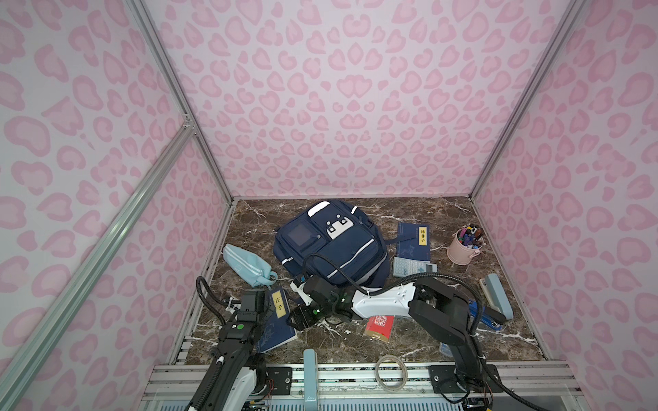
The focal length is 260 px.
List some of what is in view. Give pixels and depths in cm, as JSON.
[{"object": "pink pen holder cup", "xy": [467, 243], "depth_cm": 90.3}, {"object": "clear tape roll", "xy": [405, 373], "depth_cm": 74.2}, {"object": "teal ruler stand post", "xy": [311, 357], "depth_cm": 74.0}]
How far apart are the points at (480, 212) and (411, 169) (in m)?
0.410
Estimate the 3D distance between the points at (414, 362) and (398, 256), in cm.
37.0
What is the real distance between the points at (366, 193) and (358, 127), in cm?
35.1
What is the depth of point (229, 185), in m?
1.216
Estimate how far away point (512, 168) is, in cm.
100.8
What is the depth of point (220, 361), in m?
0.524
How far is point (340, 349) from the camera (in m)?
0.809
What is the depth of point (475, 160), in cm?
112.3
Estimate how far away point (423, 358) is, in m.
0.790
